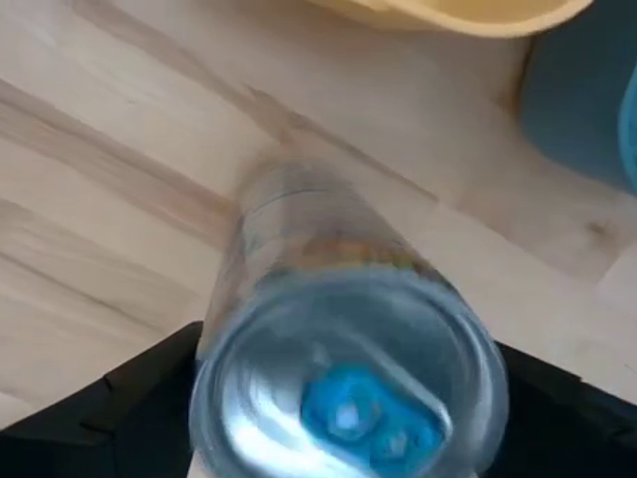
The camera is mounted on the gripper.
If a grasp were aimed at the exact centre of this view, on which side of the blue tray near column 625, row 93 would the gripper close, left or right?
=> left
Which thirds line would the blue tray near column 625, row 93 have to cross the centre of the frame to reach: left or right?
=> left
